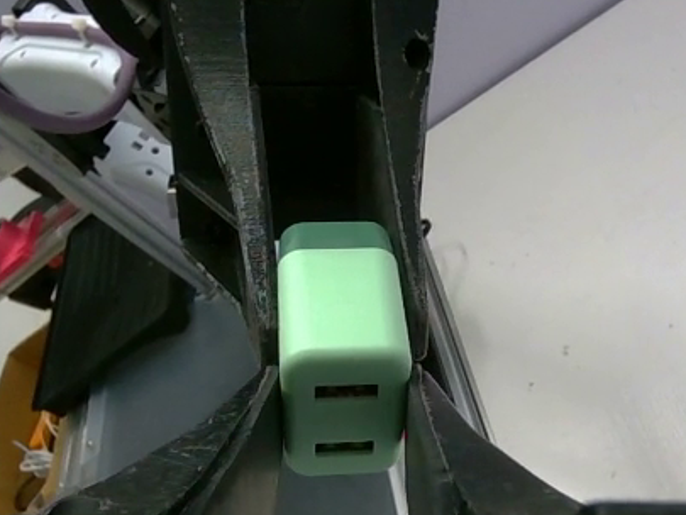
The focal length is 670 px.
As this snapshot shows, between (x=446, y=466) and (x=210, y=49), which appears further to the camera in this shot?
(x=210, y=49)

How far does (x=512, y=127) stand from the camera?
0.759 m

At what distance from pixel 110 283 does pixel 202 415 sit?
1.247ft

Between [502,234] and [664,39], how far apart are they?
0.887 ft

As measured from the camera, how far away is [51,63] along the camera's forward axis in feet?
1.386

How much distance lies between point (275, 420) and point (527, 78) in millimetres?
742

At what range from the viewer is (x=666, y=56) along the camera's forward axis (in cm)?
67.8

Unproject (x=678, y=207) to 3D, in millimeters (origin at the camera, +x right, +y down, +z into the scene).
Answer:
(289, -43, 565)

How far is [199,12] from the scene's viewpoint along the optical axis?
0.566 ft

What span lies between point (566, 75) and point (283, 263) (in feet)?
2.278

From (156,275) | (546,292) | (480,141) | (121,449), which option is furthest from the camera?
(156,275)

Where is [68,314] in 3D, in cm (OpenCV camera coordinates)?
(-45.1, 9.4, 110.3)

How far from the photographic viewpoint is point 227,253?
0.663 feet

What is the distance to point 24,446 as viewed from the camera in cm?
127.2

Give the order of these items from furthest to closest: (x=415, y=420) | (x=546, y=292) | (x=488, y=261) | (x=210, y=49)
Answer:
1. (x=488, y=261)
2. (x=546, y=292)
3. (x=210, y=49)
4. (x=415, y=420)

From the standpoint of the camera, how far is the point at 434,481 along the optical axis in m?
0.085

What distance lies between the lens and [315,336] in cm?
12.8

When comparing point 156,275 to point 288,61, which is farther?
point 156,275

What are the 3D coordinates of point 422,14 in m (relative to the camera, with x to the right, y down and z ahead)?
(0.021, -0.065, 0.181)

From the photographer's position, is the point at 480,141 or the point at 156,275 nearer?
the point at 480,141

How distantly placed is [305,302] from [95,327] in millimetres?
958

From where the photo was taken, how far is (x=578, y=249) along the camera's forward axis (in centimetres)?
60.4

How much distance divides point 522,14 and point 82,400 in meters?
0.792
